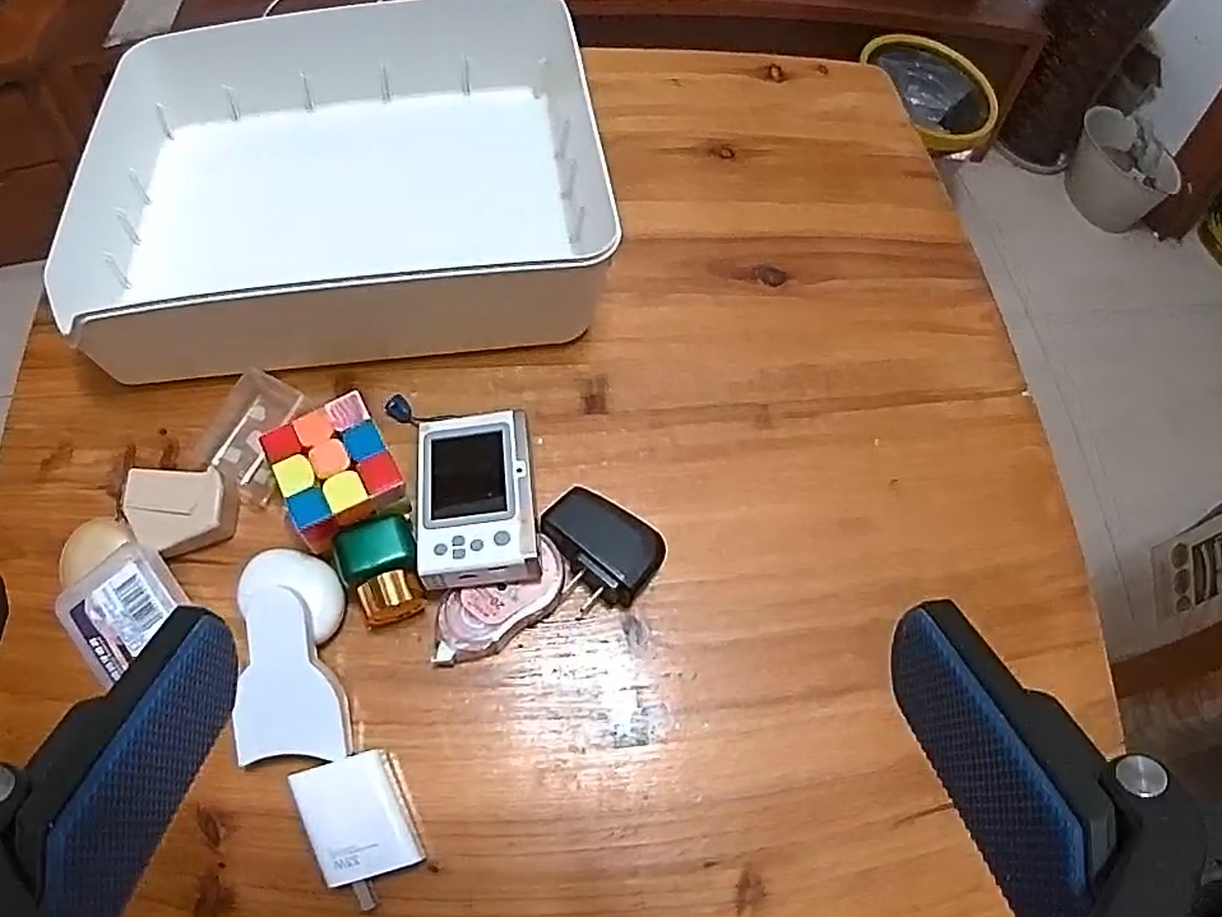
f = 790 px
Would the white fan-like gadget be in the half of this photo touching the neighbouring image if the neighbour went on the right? no
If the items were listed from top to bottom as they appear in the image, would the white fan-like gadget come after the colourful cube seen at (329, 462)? yes
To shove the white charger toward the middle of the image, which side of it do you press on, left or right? left
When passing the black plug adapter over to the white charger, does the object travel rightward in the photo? no
